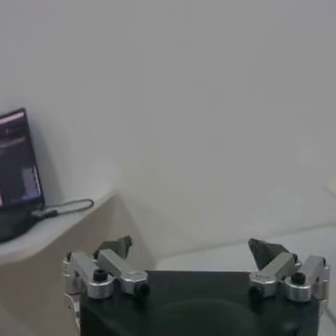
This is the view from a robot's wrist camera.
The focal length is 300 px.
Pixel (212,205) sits 73 centimeters from the camera.
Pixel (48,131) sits 80 centimeters from the camera.
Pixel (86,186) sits 80 centimeters from the camera.
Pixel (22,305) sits 92 centimeters from the camera.
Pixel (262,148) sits 68 centimeters from the camera.
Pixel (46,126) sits 80 centimeters from the camera.
